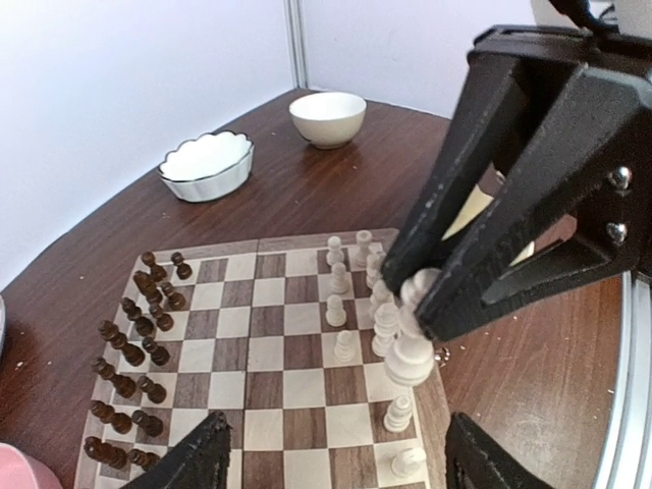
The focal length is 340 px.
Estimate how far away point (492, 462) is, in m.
0.063
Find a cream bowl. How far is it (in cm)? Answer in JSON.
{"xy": [322, 131], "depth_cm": 47.2}
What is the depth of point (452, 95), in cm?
61.2
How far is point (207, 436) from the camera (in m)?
0.076
